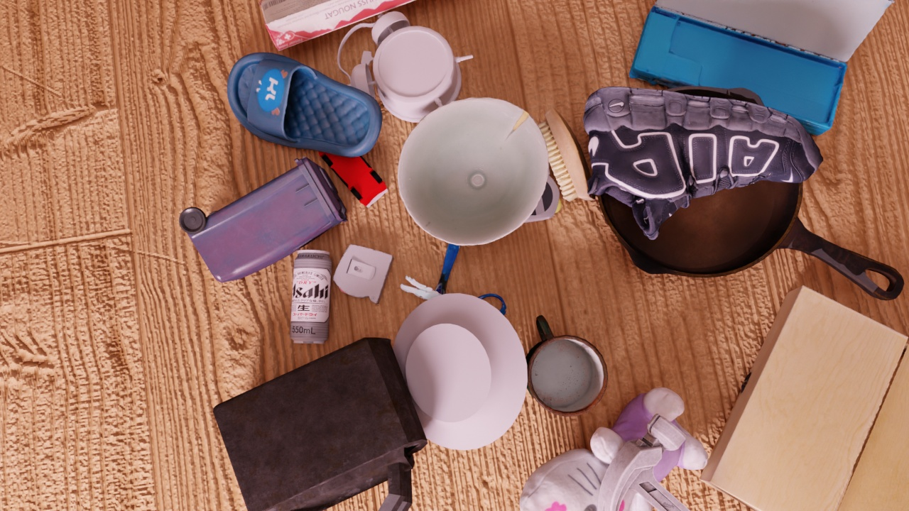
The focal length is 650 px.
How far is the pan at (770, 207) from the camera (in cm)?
74.9
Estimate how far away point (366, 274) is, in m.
0.763
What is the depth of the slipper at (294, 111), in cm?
76.6
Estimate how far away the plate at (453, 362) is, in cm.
71.8
